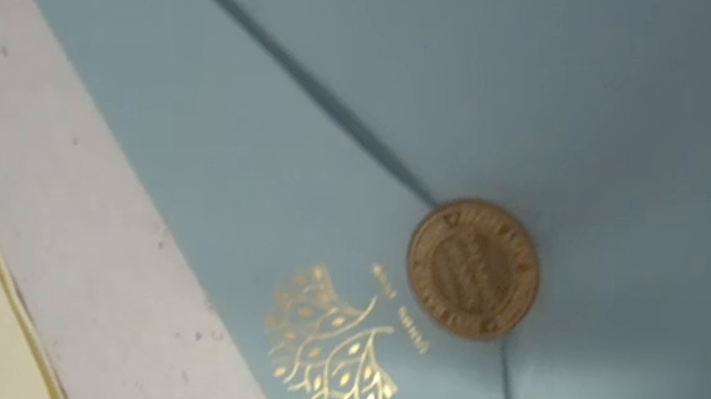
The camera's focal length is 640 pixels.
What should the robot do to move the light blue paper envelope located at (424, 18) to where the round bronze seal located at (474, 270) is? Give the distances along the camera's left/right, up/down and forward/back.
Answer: right by 0.9 cm; down by 4.1 cm; forward by 1.1 cm
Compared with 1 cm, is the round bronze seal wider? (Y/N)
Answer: Y
